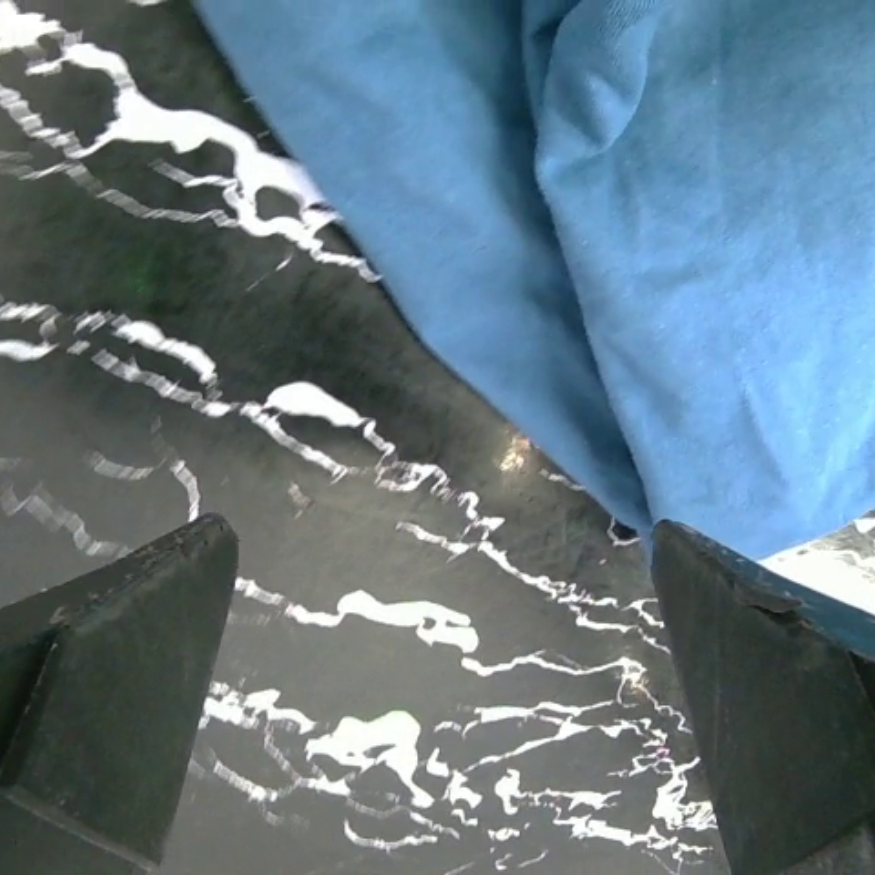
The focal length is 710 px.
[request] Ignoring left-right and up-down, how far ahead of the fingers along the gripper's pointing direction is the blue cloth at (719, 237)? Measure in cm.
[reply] 6.5 centimeters in the pointing direction.
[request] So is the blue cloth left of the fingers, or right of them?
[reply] My answer: right.
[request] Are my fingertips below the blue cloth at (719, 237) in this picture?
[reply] Yes.
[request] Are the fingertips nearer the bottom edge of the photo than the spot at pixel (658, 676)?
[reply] No.
